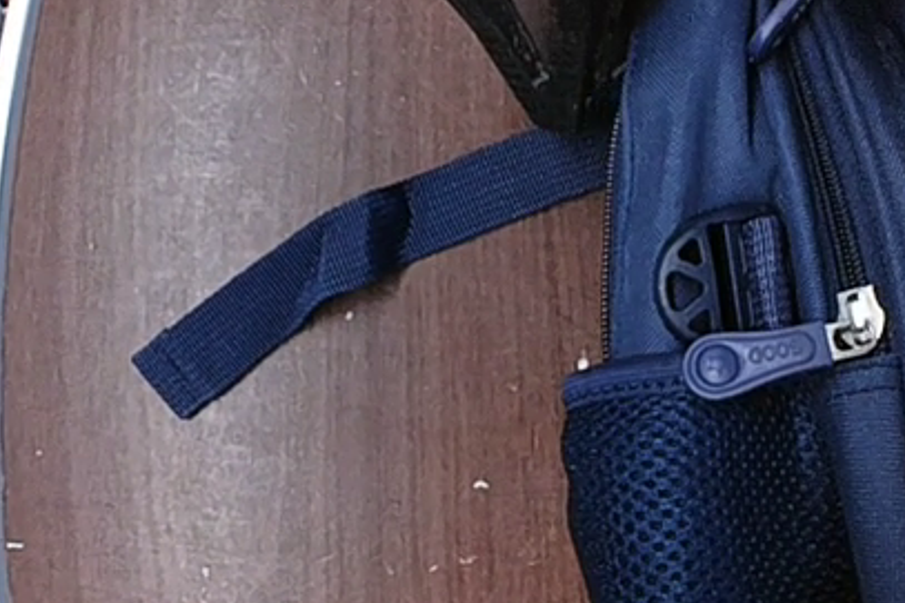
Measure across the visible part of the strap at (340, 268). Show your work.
True span: about 14.8 cm
Endpoints: (147, 377), (574, 138)
Apparent span = sqrt((574 - 147)^2 + (377 - 138)^2) = 489 px
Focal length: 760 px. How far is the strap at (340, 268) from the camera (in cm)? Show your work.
Depth = focal length * true span / apparent span = 760 * 14.8 / 489 = 23.0 cm
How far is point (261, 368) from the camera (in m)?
0.215
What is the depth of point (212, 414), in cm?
21.2
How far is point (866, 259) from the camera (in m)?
0.141
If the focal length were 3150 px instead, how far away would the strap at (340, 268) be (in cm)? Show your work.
Depth = focal length * true span / apparent span = 3150 * 14.8 / 489 = 95.3 cm
